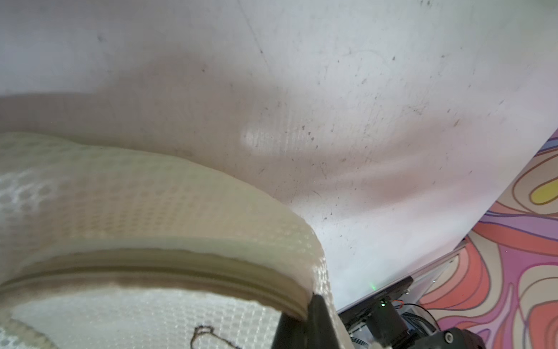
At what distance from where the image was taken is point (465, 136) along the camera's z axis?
0.22 metres

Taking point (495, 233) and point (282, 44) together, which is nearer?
point (282, 44)

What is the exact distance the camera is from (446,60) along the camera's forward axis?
0.15 meters

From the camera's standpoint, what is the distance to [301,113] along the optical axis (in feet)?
0.42

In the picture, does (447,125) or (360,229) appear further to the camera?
(360,229)

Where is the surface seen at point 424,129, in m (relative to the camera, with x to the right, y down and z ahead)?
(0.119, -0.035, 0.184)

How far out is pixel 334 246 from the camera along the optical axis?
24.3cm

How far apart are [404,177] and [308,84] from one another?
0.15 meters

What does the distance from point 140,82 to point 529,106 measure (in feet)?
1.22

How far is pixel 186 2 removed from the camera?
0.08 metres

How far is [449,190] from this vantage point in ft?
0.94

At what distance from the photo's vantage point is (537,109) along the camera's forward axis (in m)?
0.26

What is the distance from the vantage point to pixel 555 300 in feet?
1.35

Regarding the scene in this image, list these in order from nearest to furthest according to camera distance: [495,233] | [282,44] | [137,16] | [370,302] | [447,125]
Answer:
[137,16]
[282,44]
[447,125]
[370,302]
[495,233]

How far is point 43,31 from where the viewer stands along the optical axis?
7.6 cm

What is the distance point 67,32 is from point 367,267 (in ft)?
1.15

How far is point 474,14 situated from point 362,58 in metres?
0.09

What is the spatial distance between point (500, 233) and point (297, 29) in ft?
2.12

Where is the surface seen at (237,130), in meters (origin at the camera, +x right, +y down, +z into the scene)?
(-0.019, -0.020, 0.118)

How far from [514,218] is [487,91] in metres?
0.45

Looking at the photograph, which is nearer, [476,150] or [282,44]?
[282,44]

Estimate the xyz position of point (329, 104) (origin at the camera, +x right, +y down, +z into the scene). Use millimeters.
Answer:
(29, -36, 131)

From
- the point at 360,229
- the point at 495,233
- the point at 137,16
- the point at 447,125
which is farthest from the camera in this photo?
the point at 495,233
